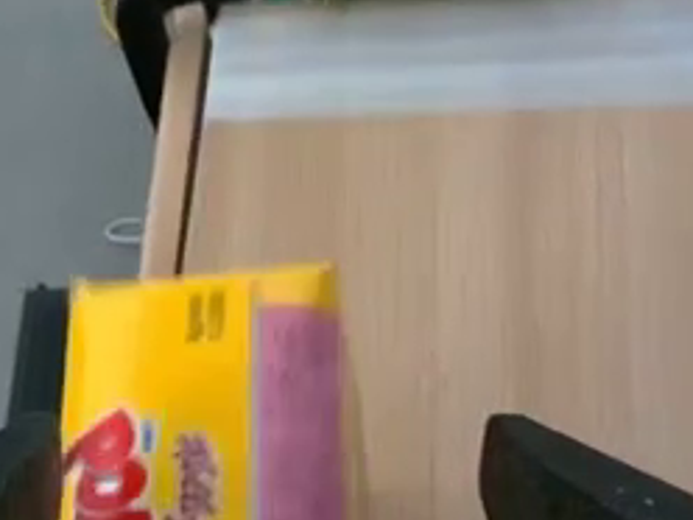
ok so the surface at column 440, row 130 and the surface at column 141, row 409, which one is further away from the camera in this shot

the surface at column 440, row 130

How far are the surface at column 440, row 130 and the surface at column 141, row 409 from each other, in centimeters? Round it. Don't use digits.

nineteen centimetres

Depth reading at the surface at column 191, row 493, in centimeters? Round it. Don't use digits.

eleven centimetres

